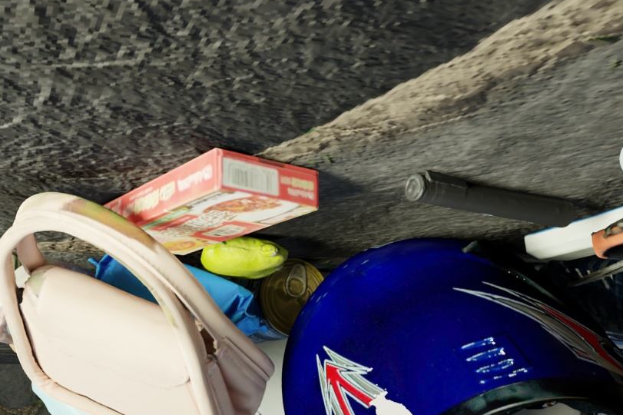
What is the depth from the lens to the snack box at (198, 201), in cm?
45.1
